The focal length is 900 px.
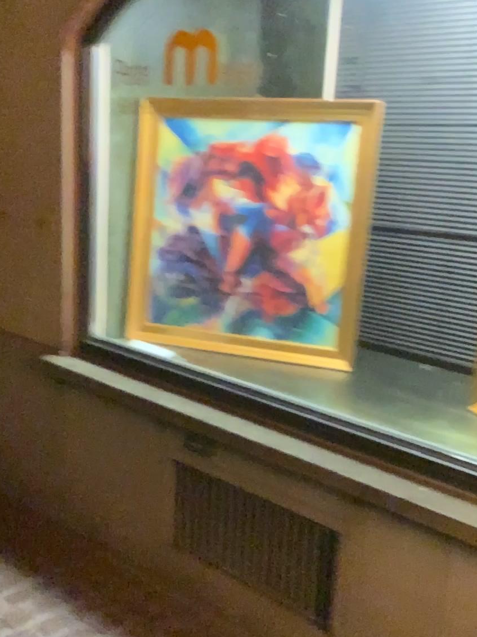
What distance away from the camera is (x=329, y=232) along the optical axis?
10.4ft

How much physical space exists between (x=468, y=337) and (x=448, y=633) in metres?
1.22

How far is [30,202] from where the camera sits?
3.39 m

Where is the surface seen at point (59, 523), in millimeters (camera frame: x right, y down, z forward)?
(-689, 791, 3441)

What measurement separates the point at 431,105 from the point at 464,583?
173cm

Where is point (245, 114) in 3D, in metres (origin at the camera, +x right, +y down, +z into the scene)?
(0.02, -0.62, 2.76)

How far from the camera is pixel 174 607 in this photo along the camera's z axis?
2.88 meters

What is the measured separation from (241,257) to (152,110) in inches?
25.6

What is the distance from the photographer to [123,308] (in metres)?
3.49

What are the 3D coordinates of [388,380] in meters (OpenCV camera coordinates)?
(0.51, 0.21, 3.07)

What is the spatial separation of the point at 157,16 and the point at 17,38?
1.70ft

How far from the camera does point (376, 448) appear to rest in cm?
243

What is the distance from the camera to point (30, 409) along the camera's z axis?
3.54 metres

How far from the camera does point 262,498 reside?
263 cm

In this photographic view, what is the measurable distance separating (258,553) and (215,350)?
2.80 feet

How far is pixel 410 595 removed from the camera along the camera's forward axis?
231cm

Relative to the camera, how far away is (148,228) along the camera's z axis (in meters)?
3.43
